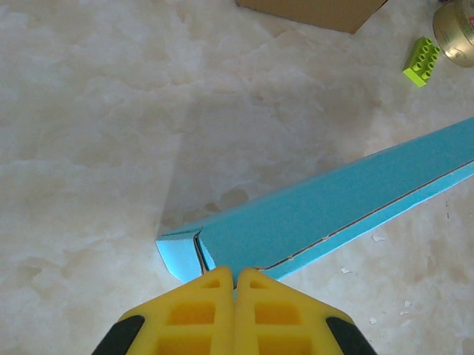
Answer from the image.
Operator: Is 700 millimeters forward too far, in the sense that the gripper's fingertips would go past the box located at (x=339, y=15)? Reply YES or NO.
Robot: YES
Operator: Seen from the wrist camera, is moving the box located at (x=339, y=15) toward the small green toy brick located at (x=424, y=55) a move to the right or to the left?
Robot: right
